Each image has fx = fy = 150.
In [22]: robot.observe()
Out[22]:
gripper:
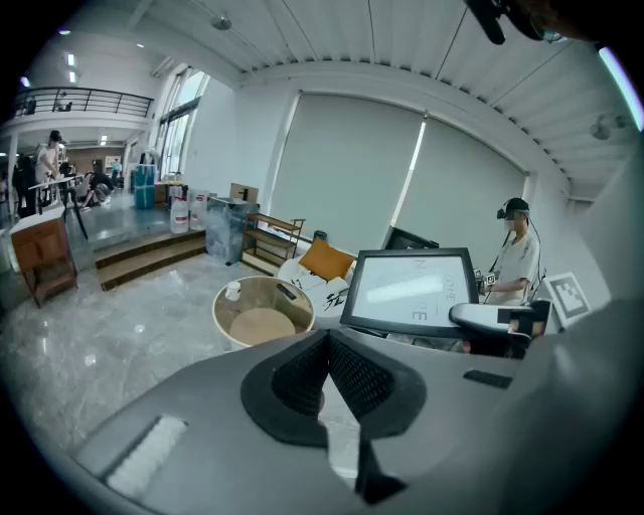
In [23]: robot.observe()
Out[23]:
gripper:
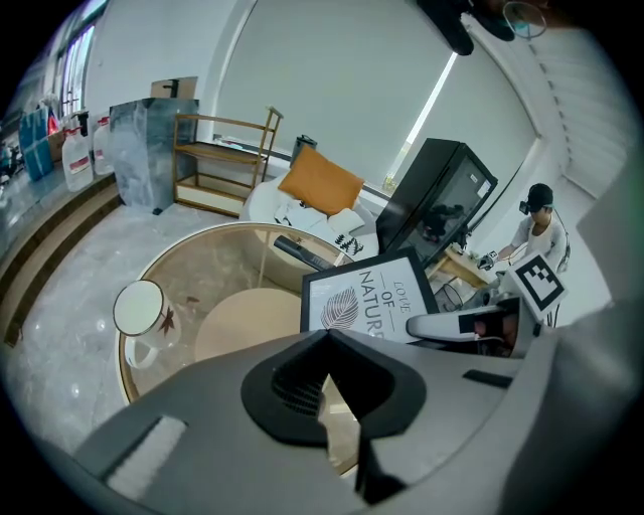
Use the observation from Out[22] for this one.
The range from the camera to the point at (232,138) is 6.1ft.
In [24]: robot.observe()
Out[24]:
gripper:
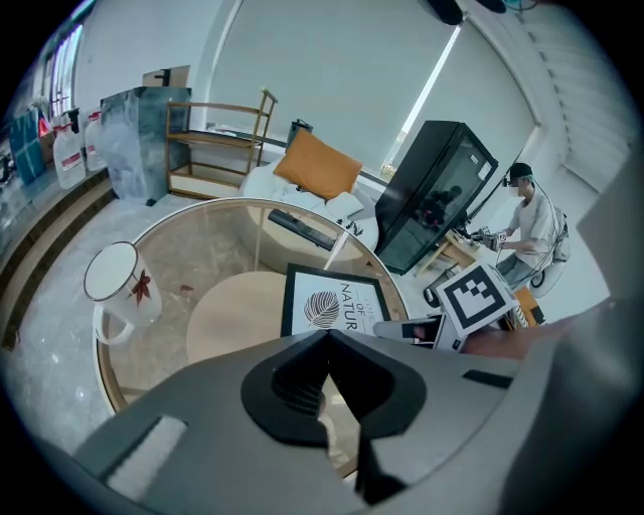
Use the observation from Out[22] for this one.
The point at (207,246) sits 6.0ft from the camera.
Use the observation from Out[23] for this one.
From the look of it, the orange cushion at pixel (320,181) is 3.3ft from the camera.
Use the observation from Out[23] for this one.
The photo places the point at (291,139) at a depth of 3.7ft.
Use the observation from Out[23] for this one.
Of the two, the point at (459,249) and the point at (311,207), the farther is the point at (459,249).
